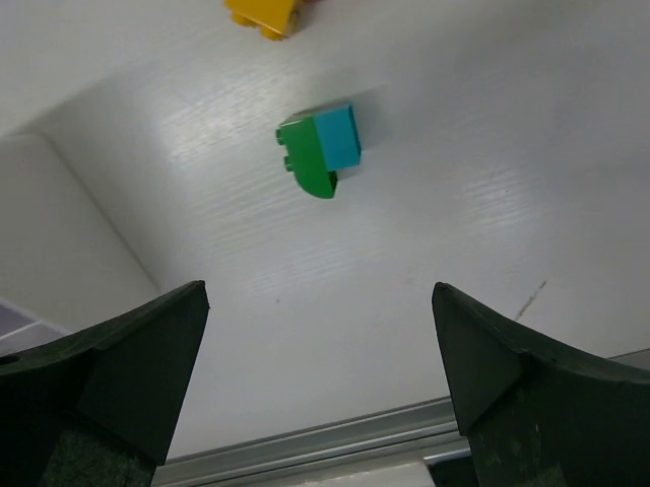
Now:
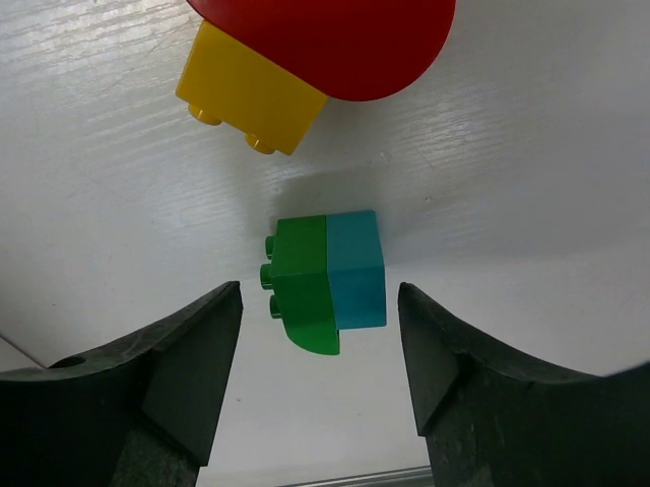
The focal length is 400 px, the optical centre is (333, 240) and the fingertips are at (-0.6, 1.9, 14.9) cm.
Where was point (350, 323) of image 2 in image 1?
[337, 162]
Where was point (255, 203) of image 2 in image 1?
[276, 104]
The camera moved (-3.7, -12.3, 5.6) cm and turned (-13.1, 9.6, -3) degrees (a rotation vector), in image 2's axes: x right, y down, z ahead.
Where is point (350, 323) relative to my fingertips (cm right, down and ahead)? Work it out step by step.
In image 1: (337, 162)
Lens distortion: small
Without the rotation = (337, 162) rotated by (13.1, -9.6, 3) degrees = (274, 57)
Disparity in y = 57 - 323 = -266 px
Pixels from centre = 57 - 240 = -183 px
Depth = (focal length * move down - pixels from centre * move ahead) / disparity = (400 * (-12.3) - (-183) * 5.6) / (-266) = (-4920 - (-1024.8)) / (-266) = -3895.2 / (-266) = 14.6 cm
Right of the camera = (x - centre x) * depth / focal length = (350 - 333) * 14.6 / 400 = 0.6 cm
Down from the camera = (y - centre y) * depth / focal length = (323 - 240) * 14.6 / 400 = 3.0 cm
From the fingertips = (right, down, depth) - fingertips = (0.6, 3.0, 14.6) - (-0.6, 1.9, 14.9) = (1.2, 1.1, -0.3) cm
Would closing now pinch that exact spot? yes
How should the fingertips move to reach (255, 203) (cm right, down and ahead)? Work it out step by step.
In image 1: (276, 104)
Lens distortion: small
Without the rotation = (276, 104) rotated by (13.1, -9.6, 3) degrees = (205, -23)
Disparity in y = -23 - 203 = -226 px
Pixels from centre = -23 - 240 = -263 px
Depth = (focal length * move down - pixels from centre * move ahead) / disparity = (400 * (-12.3) - (-263) * 5.6) / (-226) = (-4920 - (-1472.8)) / (-226) = -3447.2 / (-226) = 15.3 cm
Right of the camera = (x - centre x) * depth / focal length = (255 - 333) * 15.3 / 400 = -3.0 cm
Down from the camera = (y - centre y) * depth / focal length = (203 - 240) * 15.3 / 400 = -1.4 cm
From the fingertips = (right, down, depth) - fingertips = (-3.0, -1.4, 15.3) - (-0.6, 1.9, 14.9) = (-2.4, -3.3, 0.4) cm
Would closing now pinch that exact spot? no
